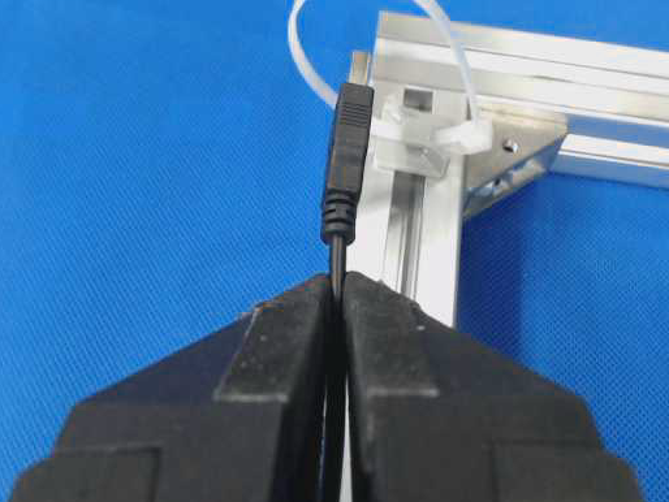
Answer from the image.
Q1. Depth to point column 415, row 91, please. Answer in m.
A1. roughly 0.227 m

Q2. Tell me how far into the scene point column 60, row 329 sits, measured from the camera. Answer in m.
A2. roughly 0.220 m

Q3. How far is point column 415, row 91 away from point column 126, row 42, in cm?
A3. roughly 9.9 cm

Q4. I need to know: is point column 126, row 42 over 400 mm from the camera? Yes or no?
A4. no

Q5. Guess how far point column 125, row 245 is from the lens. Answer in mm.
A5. roughly 233 mm

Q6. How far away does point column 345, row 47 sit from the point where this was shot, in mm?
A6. roughly 269 mm

